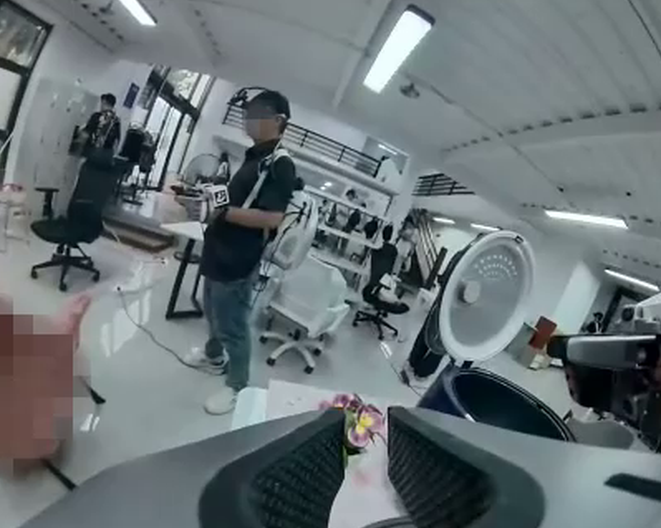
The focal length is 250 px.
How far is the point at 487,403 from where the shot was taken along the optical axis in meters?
0.405

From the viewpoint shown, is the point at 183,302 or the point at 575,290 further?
the point at 575,290

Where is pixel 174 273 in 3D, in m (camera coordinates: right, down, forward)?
(-1.725, 0.085, 2.610)

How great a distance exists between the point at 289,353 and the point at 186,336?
0.809 m

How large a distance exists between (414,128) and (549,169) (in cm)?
198.7

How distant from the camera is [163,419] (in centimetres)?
99.9

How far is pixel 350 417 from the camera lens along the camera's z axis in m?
0.319

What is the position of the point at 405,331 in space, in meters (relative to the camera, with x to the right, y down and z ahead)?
(1.014, 0.931, 3.254)

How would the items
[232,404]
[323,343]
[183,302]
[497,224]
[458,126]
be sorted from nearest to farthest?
[232,404]
[183,302]
[323,343]
[458,126]
[497,224]

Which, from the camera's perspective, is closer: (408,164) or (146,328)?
(146,328)

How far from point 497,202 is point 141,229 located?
5.801m

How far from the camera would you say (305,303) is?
1.743 metres

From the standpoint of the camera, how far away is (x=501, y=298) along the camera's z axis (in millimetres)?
444

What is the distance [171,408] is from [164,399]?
6.7 centimetres

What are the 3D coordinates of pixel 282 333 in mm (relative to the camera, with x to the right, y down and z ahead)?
(-439, 620, 2204)

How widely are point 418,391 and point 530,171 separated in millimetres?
3255

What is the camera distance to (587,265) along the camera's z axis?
130.21 inches

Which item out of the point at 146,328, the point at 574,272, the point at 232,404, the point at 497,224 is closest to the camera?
the point at 232,404

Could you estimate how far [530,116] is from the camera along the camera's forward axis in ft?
6.229

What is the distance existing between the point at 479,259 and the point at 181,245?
3839mm

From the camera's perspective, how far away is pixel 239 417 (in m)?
0.413

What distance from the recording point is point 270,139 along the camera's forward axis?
3.723 feet

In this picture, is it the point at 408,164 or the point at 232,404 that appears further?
the point at 408,164
